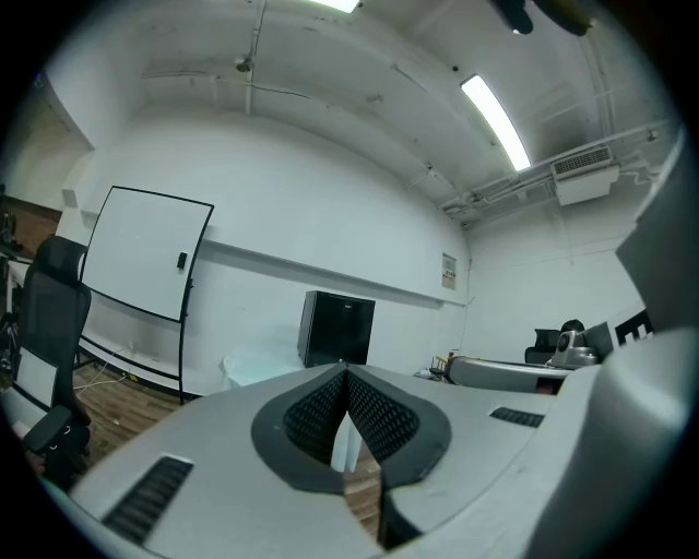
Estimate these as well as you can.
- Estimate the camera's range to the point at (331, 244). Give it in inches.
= 60.7
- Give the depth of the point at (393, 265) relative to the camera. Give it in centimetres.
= 186.6
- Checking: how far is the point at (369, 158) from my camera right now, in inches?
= 73.9
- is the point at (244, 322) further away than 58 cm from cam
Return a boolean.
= True
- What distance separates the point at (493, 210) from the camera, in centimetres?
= 226.9
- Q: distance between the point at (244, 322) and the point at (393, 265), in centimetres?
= 163.5
